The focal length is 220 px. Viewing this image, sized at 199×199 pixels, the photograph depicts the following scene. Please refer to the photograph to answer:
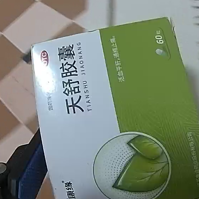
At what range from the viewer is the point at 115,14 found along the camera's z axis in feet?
0.558

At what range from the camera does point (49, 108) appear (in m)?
0.091

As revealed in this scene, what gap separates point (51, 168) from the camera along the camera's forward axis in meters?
0.088

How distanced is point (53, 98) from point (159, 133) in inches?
1.81

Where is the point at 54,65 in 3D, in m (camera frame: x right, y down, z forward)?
(-0.020, -0.015, 0.093)

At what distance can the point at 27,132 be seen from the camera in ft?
0.583

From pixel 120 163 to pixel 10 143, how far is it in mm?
132

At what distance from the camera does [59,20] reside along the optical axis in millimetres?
185

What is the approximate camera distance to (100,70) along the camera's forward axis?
0.295 feet

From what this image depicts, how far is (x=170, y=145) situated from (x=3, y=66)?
173 millimetres

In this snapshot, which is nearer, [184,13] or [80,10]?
[184,13]

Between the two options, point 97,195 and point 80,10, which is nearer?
point 97,195

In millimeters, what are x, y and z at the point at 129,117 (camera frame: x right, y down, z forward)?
(12, 7, 86)

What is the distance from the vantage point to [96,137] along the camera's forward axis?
3.41 inches

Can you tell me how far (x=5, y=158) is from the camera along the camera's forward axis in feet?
0.595

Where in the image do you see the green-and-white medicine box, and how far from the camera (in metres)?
(115, 110), 0.087 metres

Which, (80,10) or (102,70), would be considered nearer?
(102,70)

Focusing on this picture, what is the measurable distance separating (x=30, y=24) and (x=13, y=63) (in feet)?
0.134
